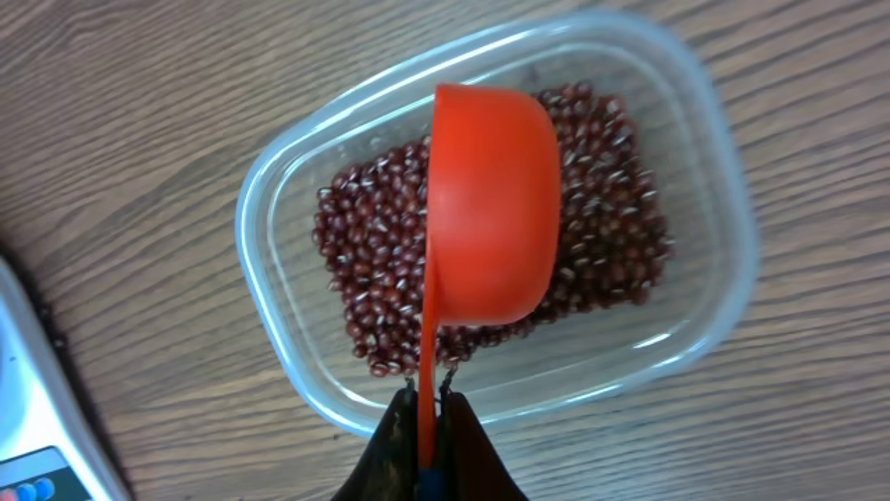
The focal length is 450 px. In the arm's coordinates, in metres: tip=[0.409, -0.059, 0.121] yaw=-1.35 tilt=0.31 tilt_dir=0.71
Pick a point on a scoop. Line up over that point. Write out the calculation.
Scoop: pixel (492, 195)
Spot straight below the gripper: (481, 278)
Offset right in the image ~ 0.009 m
Offset up in the image ~ 0.046 m
Image right, in the arm's axes = (cos(yaw), sin(yaw)) = (cos(-1.35), sin(-1.35)) = (0.219, -0.976)
Image up, in the arm's axes = (-sin(yaw), cos(yaw)) = (0.976, 0.219)
Move = offset right * image right + offset up * image up = 0.009 * (0.219, -0.976) + 0.046 * (0.976, 0.219) = (0.047, 0.001) m
New position = tip + move = (0.409, -0.059) + (0.047, 0.001) = (0.456, -0.058) m
Length of the move = sqrt(0.047**2 + 0.001**2) = 0.047 m
Already lined up (within 0.02 m)? 0.047 >= 0.02, so no
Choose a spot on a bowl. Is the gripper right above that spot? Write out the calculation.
Bowl: pixel (591, 355)
Spot straight below the gripper: (481, 278)
Offset right in the image ~ 0.054 m
Offset up in the image ~ -0.036 m
Image right, in the arm's axes = (cos(yaw), sin(yaw)) = (cos(-1.35), sin(-1.35)) = (0.219, -0.976)
Image up, in the arm's axes = (-sin(yaw), cos(yaw)) = (0.976, 0.219)
Move = offset right * image right + offset up * image up = 0.054 * (0.219, -0.976) + (-0.036) * (0.976, 0.219) = (-0.023, -0.061) m
New position = tip + move = (0.409, -0.059) + (-0.023, -0.061) = (0.386, -0.120) m
Length of the move = sqrt((-0.023)**2 + (-0.061)**2) = 0.065 m
Lined up (within 0.02 m)? 0.065 >= 0.02, so no
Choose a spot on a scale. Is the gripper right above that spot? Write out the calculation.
Scale: pixel (57, 466)
Spot straight below the gripper: (481, 278)
Offset right in the image ~ -0.240 m
Offset up in the image ~ -0.116 m
Image right, in the arm's axes = (cos(yaw), sin(yaw)) = (cos(-1.35), sin(-1.35)) = (0.219, -0.976)
Image up, in the arm's axes = (-sin(yaw), cos(yaw)) = (0.976, 0.219)
Move = offset right * image right + offset up * image up = -0.240 * (0.219, -0.976) + (-0.116) * (0.976, 0.219) = (-0.166, 0.209) m
New position = tip + move = (0.409, -0.059) + (-0.166, 0.209) = (0.243, 0.150) m
Length of the move = sqrt((-0.166)**2 + 0.209**2) = 0.267 m
Lined up (within 0.02 m)? 0.267 >= 0.02, so no
